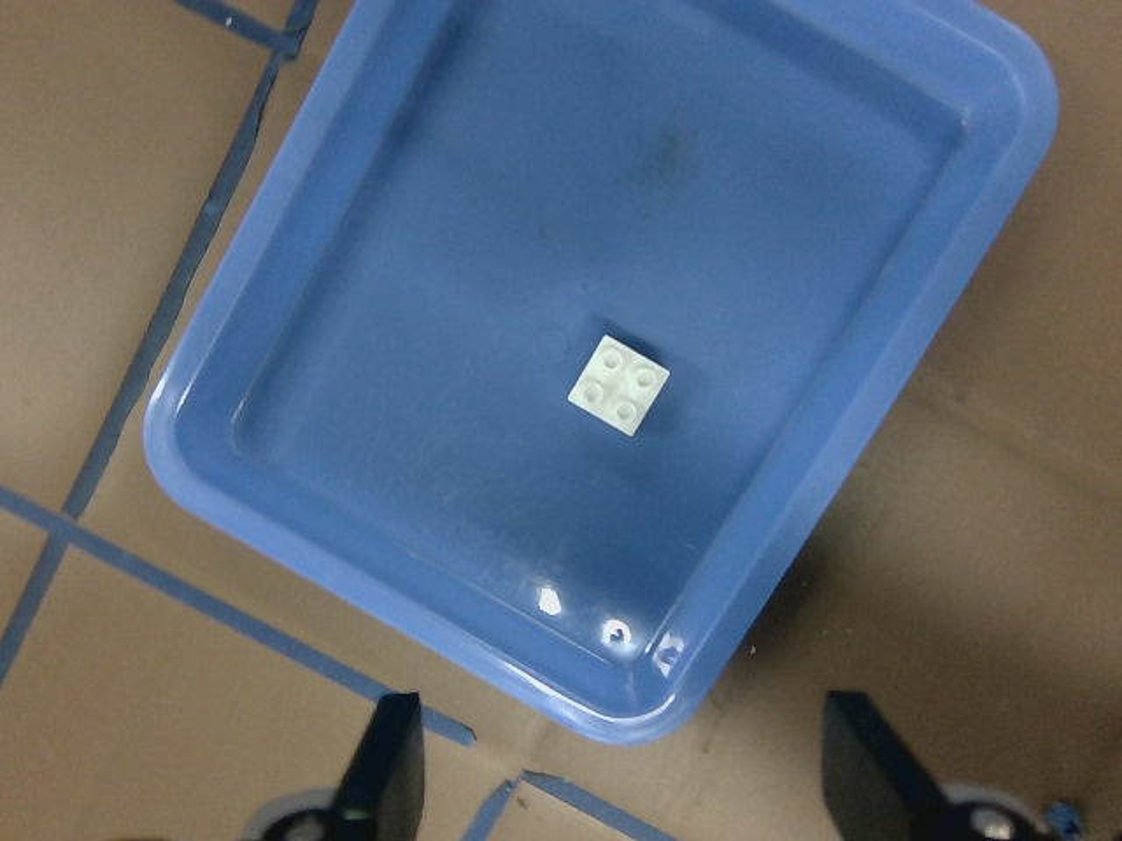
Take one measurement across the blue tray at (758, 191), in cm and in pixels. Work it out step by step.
Actual size ≈ 26.3 cm
Edges: (307, 101), (877, 425)
Size in pixels = √((877 - 307)² + (425 - 101)²) = 656 px
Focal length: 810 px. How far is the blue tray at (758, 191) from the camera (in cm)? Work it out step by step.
Depth = focal length · actual size / size in pixels = 810 · 26.3 / 656 = 32.5 cm
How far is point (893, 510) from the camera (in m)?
0.36
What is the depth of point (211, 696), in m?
0.39
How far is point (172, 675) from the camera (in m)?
0.39
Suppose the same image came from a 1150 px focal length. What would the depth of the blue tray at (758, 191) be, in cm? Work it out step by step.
Depth = focal length · actual size / size in pixels = 1150 · 26.3 / 656 = 46.1 cm
